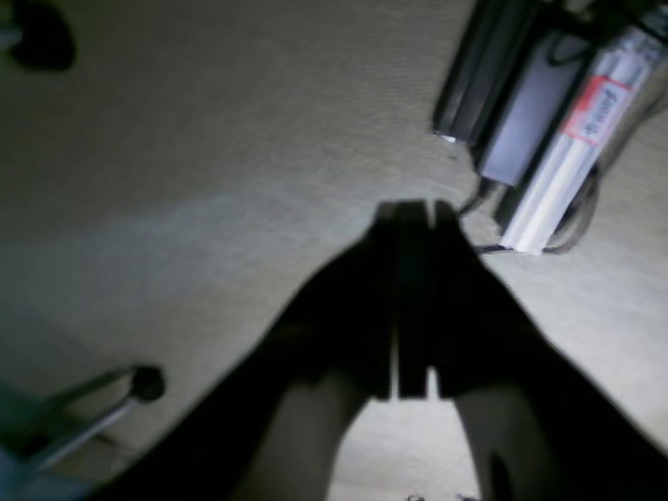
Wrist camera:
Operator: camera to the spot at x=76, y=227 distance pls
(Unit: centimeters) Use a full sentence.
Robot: The distance from the camera to the spot at x=76, y=227 is 87 centimeters.
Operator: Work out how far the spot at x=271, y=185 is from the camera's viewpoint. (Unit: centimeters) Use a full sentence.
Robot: Seen from the camera, the spot at x=271, y=185 lies at a depth of 75 centimeters.
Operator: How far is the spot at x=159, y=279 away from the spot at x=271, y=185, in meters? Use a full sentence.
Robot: The direct distance between the spot at x=159, y=279 and the spot at x=271, y=185 works out to 0.31 meters.
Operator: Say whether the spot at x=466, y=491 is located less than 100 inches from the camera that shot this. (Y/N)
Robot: Y
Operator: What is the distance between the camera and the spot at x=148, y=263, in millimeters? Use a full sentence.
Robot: The camera is separated from the spot at x=148, y=263 by 883 millimeters.
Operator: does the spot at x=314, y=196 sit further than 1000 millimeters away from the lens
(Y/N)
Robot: N
